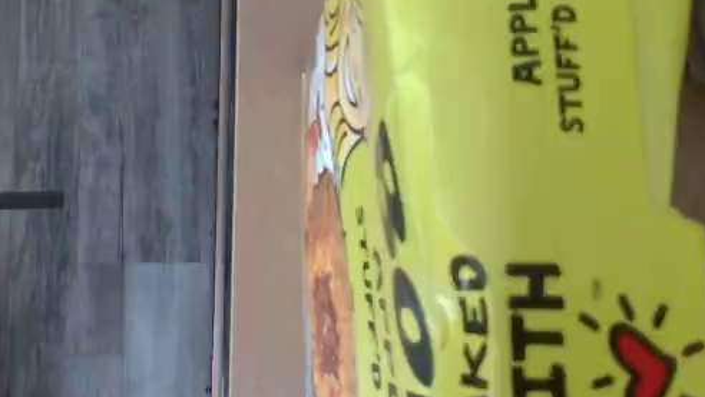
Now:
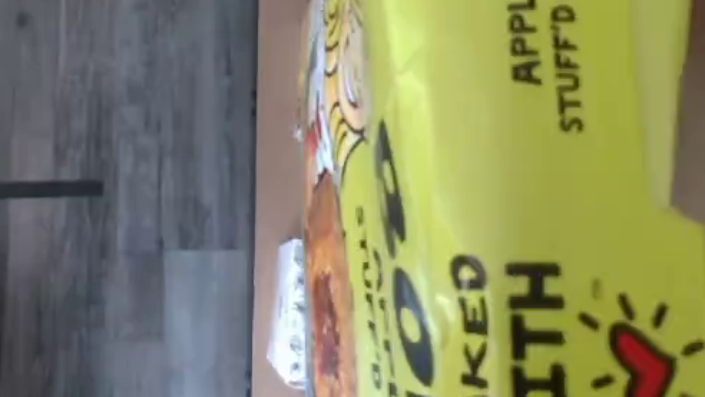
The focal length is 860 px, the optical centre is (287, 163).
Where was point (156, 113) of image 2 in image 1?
[118, 124]
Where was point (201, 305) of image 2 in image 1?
[163, 319]
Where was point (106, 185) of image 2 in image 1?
[67, 197]
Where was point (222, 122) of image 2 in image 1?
[186, 132]
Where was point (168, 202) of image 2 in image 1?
[130, 214]
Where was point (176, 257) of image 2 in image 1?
[138, 269]
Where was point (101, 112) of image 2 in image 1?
[61, 122]
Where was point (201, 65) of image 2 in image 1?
[164, 74]
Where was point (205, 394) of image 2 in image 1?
out of view
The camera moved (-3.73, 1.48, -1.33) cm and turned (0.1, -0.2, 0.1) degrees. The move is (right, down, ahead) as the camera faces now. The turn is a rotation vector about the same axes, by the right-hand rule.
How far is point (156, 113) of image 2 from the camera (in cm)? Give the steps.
Match in image 1: (118, 124)
Lens distortion: small
Without the rotation = (118, 124) rotated by (-0.1, 0.2, -0.1) degrees = (121, 126)
Disparity in x = 121 - 156 = -35 px
Pixels from centre = 121 - 287 = -166 px
Depth = (focal length * move right - pixels from centre * move ahead) / disparity = (860 * (-3.73) - (-166) * (-1.33)) / (-35) = (-3207.8 - 220.78) / (-35) = -3428.58 / (-35) = 98.0 cm
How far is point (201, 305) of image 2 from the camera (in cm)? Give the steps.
Match in image 1: (163, 319)
Lens distortion: small
Without the rotation = (163, 319) rotated by (-0.1, 0.2, -0.1) degrees = (166, 321)
Disparity in x = 166 - 201 = -35 px
Pixels from centre = 166 - 287 = -121 px
Depth = (focal length * move right - pixels from centre * move ahead) / disparity = (860 * (-3.73) - (-121) * (-1.33)) / (-35) = (-3207.8 - 160.93) / (-35) = -3368.73 / (-35) = 96.2 cm
